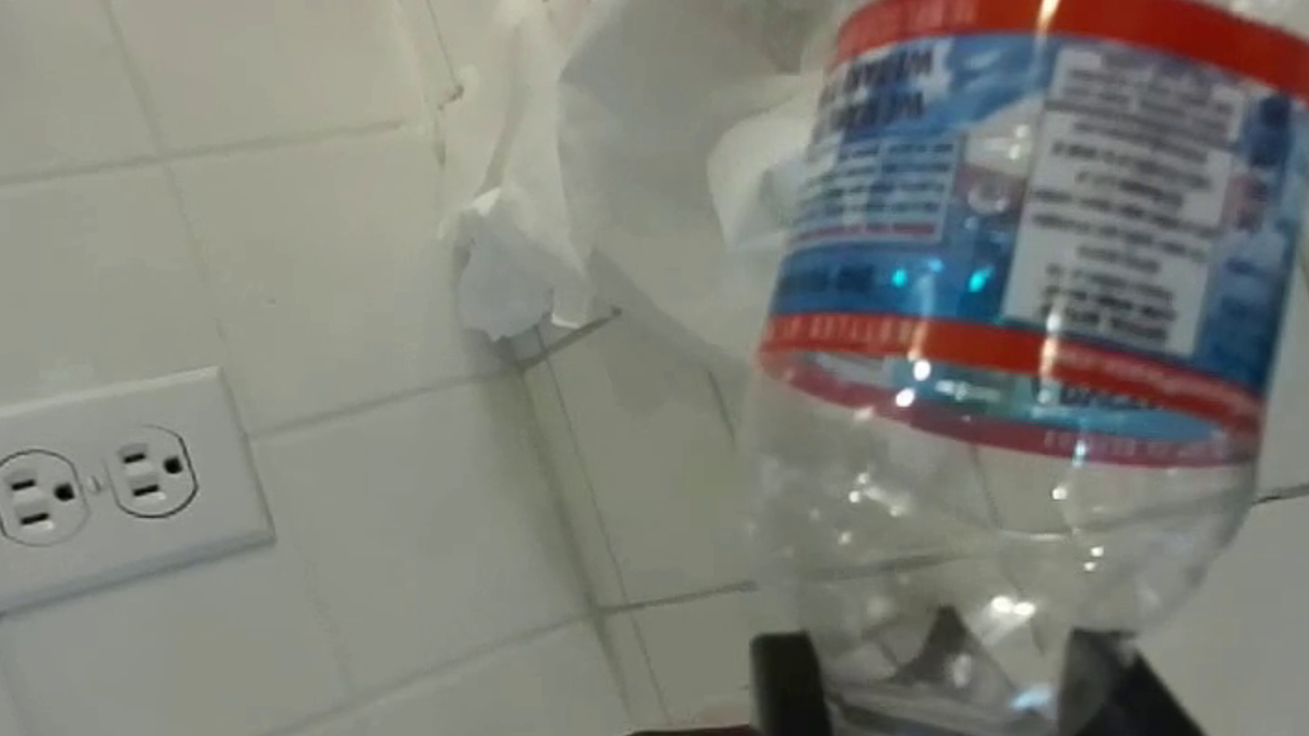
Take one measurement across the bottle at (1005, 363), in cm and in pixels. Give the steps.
Physical span ≈ 5.5 cm
Opposite edges: (766, 314), (1262, 417)
Span in pixels = √((1262 − 766)² + (417 − 314)²) = 507 px
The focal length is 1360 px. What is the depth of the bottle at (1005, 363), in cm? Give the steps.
Distance = focal length × physical span ÷ span in pixels = 1360 × 5.5 ÷ 507 = 14.8 cm
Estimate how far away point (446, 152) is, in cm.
53.0
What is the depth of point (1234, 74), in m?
0.135
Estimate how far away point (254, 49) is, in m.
0.540
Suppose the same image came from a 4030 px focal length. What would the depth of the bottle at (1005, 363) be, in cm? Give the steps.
Distance = focal length × physical span ÷ span in pixels = 4030 × 5.5 ÷ 507 = 43.7 cm
